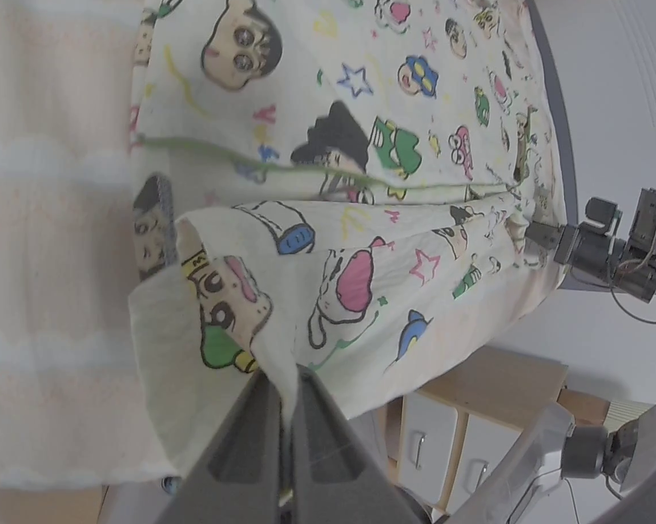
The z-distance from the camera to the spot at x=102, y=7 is 7.6 cm.
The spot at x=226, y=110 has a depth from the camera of 11.3 cm.
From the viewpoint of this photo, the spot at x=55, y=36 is 6.7 cm away.
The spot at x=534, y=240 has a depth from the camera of 34.5 cm.
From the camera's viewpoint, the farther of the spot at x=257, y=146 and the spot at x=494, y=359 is the spot at x=494, y=359.
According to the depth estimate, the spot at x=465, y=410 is 66.4 cm from the camera.
